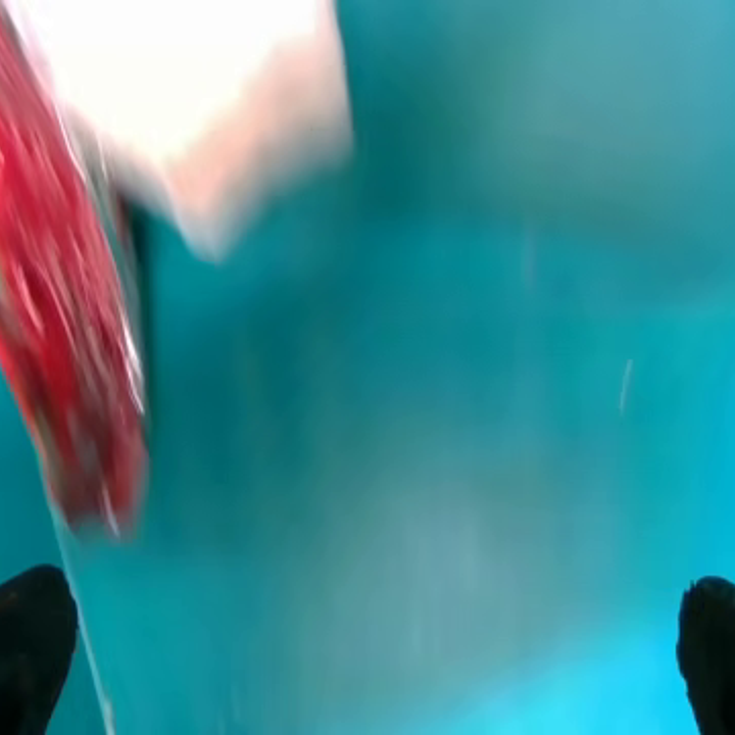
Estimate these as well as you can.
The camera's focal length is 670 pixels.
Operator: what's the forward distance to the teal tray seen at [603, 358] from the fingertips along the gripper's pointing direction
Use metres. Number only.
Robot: 0.061
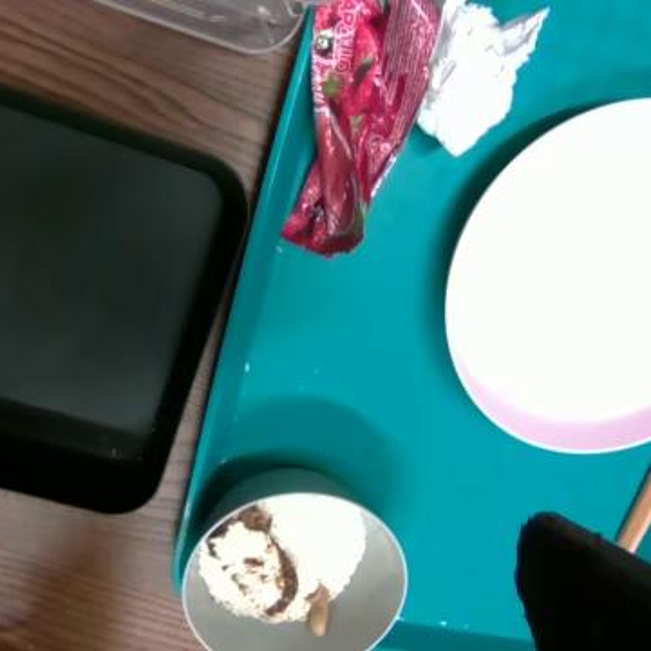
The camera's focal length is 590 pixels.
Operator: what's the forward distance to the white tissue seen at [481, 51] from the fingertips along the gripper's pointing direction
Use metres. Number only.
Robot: 0.205
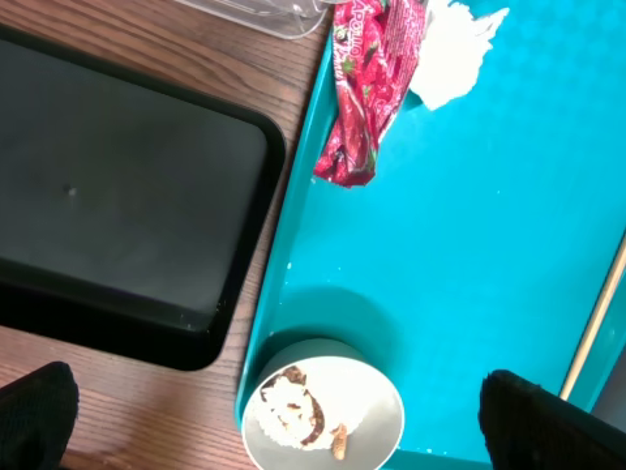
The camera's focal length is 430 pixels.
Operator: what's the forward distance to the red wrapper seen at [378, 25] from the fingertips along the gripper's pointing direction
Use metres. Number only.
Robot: 0.213
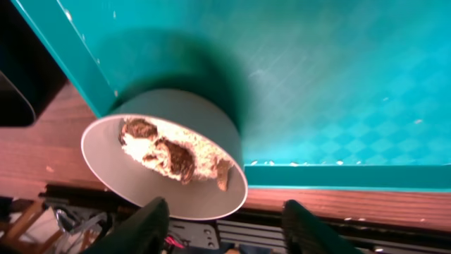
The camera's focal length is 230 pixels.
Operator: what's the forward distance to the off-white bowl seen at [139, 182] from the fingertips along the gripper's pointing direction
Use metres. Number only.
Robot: 0.076
